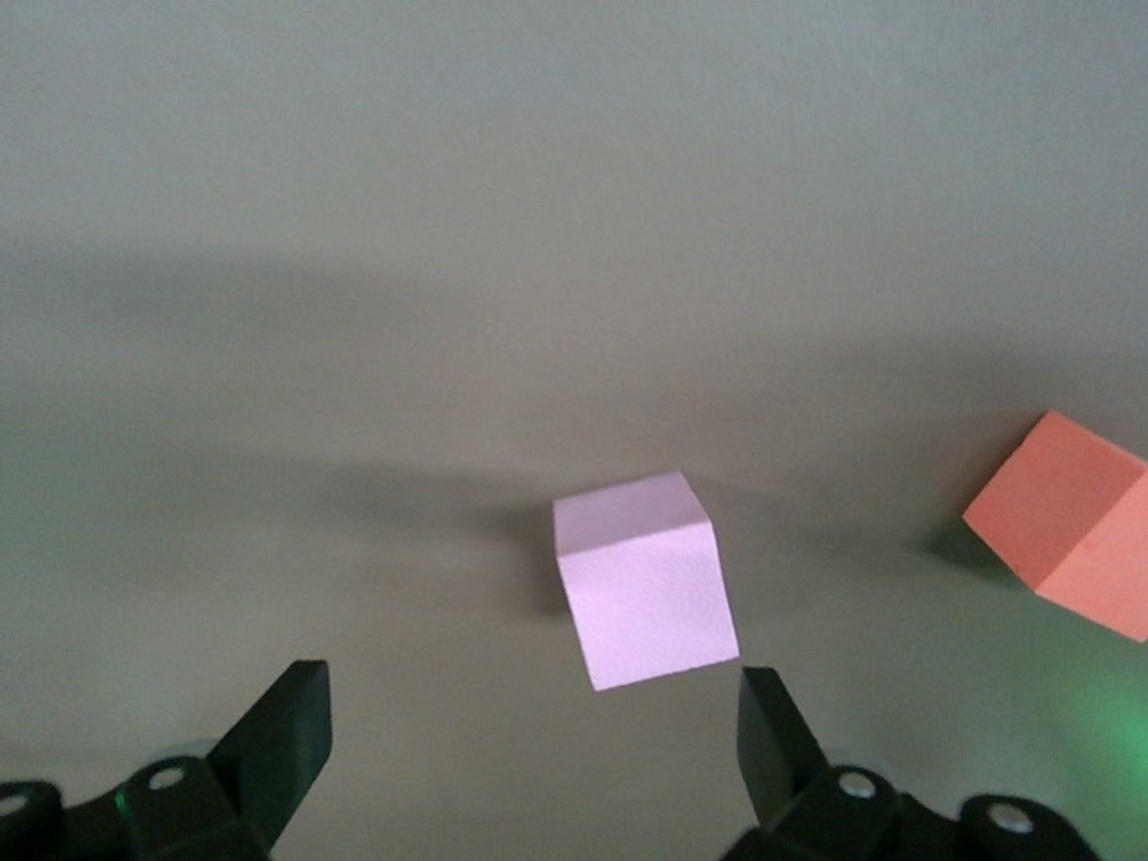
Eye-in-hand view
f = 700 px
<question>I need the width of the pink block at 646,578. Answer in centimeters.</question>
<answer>Around 5.8 cm.</answer>
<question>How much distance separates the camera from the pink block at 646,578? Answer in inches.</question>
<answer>Around 10.1 in.</answer>
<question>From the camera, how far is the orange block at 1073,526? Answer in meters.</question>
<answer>Around 0.272 m.</answer>
